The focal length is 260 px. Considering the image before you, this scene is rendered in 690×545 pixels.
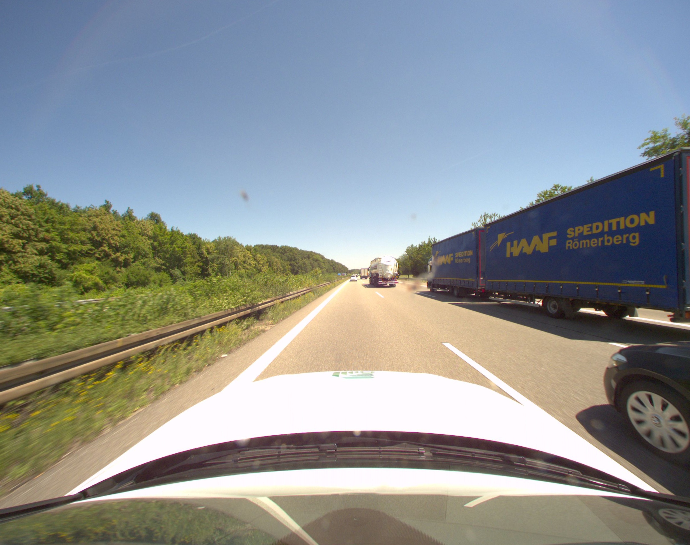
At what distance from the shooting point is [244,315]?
814cm

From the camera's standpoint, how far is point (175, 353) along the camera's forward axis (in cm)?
438

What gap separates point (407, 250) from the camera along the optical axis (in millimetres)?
79274

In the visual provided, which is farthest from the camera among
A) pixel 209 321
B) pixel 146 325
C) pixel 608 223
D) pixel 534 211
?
pixel 534 211

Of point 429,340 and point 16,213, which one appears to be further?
point 16,213

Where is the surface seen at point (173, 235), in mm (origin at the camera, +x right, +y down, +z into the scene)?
(-32996, -7063, 50957)

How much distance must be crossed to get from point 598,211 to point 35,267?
151 ft

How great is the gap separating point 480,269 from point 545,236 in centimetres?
461

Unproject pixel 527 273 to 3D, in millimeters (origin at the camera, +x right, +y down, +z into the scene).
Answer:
(6934, 27, 9788)

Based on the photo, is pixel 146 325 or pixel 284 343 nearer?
pixel 146 325

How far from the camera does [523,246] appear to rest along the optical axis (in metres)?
9.98

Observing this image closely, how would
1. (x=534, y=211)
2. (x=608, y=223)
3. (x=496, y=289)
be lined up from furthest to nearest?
(x=496, y=289) → (x=534, y=211) → (x=608, y=223)

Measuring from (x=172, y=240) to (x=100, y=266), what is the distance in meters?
18.4

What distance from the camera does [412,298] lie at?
54.6ft

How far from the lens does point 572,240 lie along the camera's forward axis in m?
7.69

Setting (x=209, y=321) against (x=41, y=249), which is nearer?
(x=209, y=321)

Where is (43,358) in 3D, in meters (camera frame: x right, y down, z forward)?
(-3.48, 0.98, 3.09)

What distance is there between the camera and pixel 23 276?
29073mm

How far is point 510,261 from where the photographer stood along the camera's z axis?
10.8m

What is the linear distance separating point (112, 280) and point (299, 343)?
38.9 meters

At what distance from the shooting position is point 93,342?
3.40 meters

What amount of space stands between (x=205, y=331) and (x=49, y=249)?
4124 centimetres

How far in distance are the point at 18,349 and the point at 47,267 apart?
131ft
